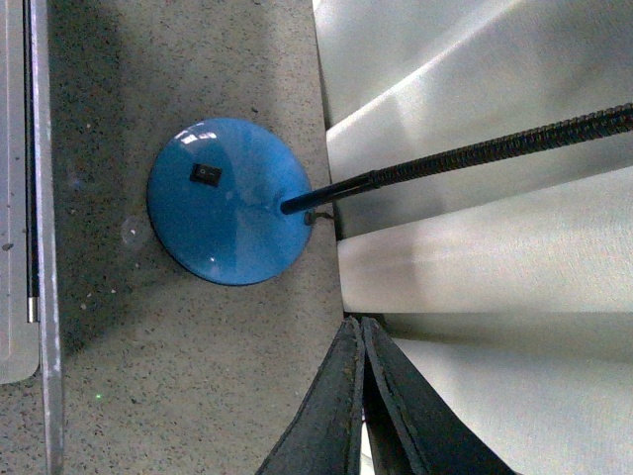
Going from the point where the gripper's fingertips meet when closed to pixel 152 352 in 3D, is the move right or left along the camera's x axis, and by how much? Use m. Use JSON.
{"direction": "left", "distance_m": 0.127}

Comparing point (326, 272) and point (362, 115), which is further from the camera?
point (326, 272)

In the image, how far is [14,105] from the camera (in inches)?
9.99

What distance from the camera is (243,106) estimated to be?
13.97 inches

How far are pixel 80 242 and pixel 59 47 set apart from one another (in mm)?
143

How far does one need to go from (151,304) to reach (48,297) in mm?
223

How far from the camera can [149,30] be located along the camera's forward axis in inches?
12.53

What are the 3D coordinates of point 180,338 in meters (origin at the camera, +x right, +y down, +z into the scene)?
(-0.103, 0.073, 0.295)

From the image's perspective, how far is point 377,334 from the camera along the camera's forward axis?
0.089 meters

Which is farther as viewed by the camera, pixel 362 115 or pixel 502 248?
pixel 362 115

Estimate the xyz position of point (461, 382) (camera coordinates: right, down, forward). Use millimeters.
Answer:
(97, 95, 264)

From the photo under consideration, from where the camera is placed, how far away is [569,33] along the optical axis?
0.207 meters

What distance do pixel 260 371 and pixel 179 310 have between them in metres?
0.085

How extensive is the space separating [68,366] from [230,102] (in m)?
0.242

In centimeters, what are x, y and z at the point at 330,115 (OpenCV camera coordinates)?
(1.5, -13.5, 41.8)

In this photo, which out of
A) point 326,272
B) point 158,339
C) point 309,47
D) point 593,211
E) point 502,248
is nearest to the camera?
point 593,211

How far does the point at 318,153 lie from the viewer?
39.2cm

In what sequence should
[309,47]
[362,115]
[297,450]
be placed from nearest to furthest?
[297,450] < [362,115] < [309,47]

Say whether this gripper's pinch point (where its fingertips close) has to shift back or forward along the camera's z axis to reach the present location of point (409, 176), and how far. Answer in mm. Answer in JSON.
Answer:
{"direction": "forward", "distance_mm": 110}

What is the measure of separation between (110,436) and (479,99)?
334 mm

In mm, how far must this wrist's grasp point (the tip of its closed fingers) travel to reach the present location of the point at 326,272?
276

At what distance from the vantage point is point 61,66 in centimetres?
27.9

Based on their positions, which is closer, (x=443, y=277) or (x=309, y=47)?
(x=443, y=277)

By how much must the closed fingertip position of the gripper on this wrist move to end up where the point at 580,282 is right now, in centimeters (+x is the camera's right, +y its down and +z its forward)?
(12.4, -0.2, 9.5)

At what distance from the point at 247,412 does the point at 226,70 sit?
0.293m

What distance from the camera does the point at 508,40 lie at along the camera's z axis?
227 millimetres

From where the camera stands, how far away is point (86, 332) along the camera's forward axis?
0.263 meters
